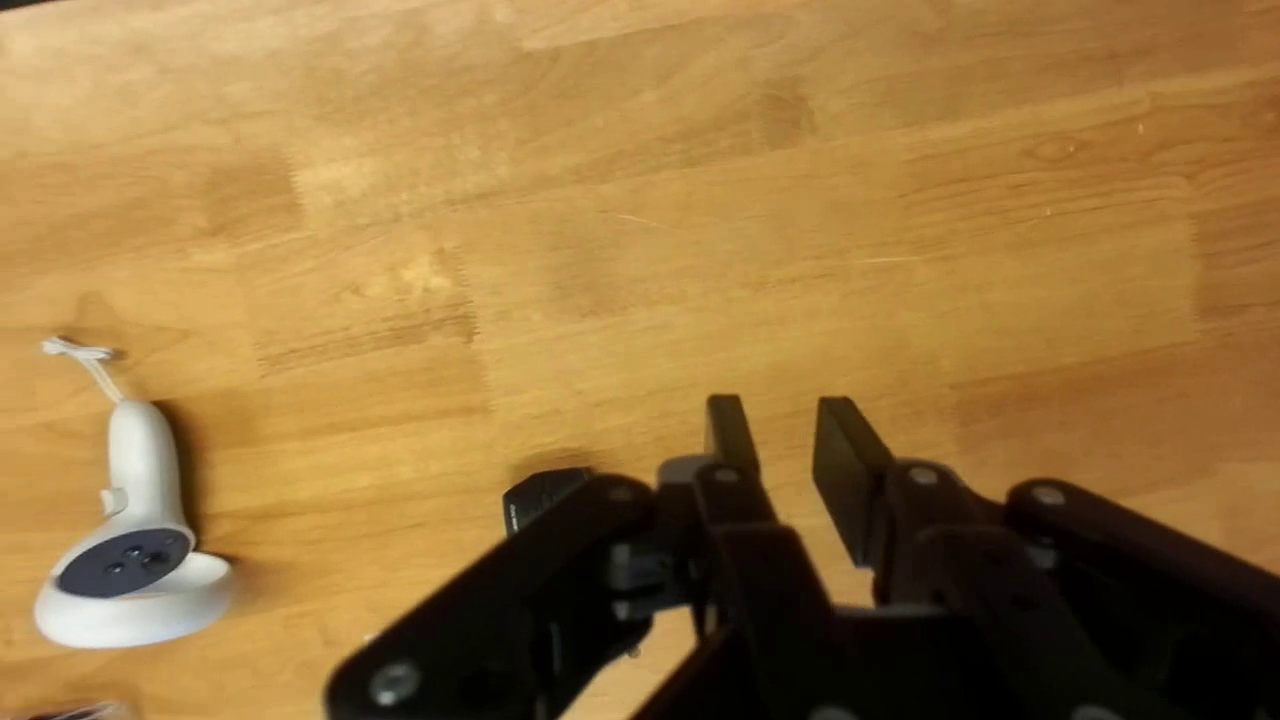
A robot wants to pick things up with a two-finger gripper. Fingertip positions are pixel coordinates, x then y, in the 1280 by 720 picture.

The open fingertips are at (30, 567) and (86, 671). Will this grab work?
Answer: No

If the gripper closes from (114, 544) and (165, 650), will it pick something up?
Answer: Yes

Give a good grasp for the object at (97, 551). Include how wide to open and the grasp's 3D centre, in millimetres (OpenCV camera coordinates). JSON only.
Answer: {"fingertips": [[104, 477], [196, 460]], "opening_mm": 58, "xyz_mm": [-297, 63, 442]}

